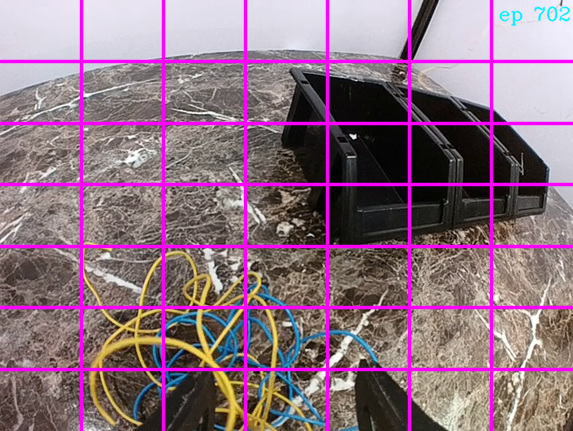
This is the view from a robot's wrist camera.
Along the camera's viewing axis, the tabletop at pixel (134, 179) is 0.255 m out.
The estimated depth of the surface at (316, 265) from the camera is 0.236 m.
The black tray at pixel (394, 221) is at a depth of 0.232 m.
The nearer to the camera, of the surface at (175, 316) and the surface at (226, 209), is the surface at (175, 316).
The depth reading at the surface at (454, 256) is 0.273 m.
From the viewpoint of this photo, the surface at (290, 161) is 0.312 m away.
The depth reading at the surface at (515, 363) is 0.204 m.
